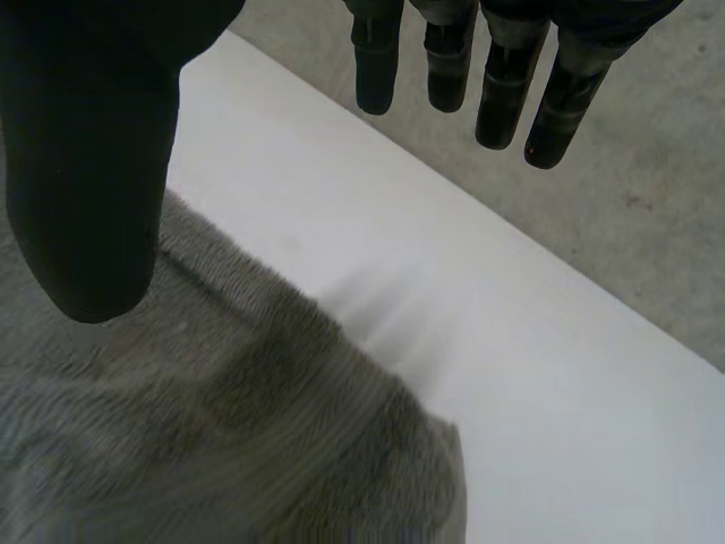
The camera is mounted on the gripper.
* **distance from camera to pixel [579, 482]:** 29 centimetres
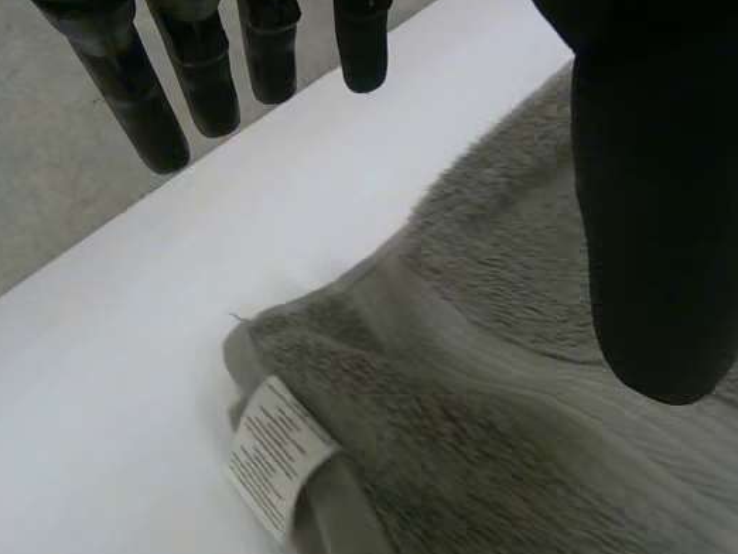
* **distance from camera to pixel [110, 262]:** 47 centimetres
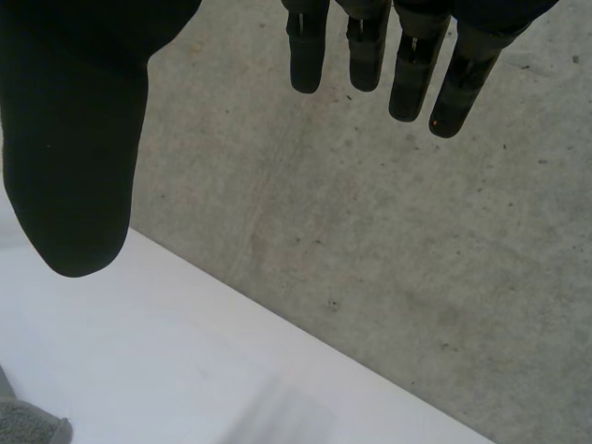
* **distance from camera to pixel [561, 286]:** 58 centimetres
